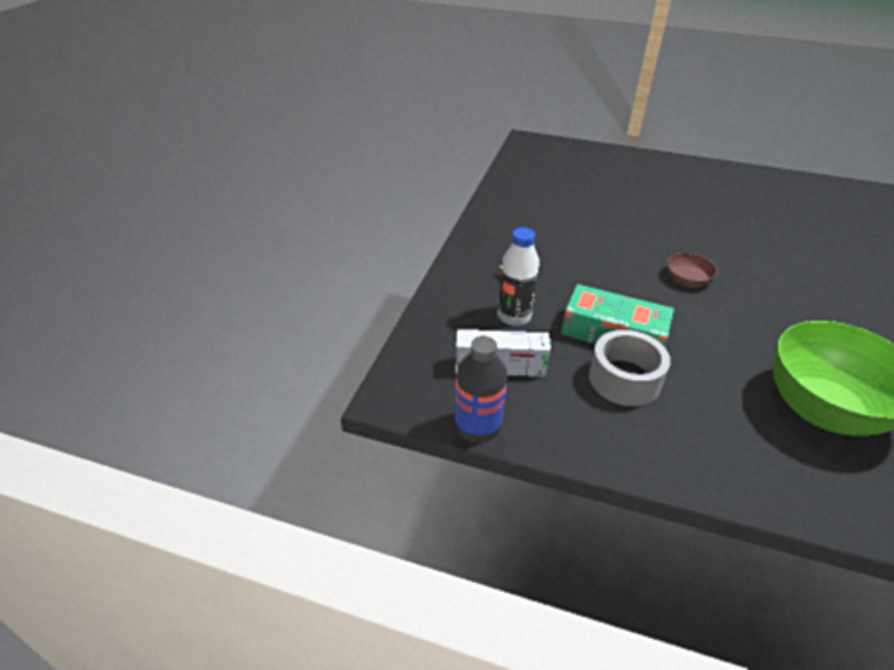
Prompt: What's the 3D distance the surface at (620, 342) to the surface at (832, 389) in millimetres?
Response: 288

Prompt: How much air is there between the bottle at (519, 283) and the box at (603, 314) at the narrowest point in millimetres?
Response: 53

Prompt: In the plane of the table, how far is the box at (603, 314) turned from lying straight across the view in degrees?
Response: 23

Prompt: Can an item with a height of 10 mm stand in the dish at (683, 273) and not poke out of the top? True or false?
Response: True.

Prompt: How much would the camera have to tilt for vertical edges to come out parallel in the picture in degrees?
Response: 42

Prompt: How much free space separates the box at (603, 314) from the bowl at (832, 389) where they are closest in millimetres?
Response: 133

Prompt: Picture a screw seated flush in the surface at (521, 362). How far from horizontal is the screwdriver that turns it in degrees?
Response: 0

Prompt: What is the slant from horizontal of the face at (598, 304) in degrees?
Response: 0

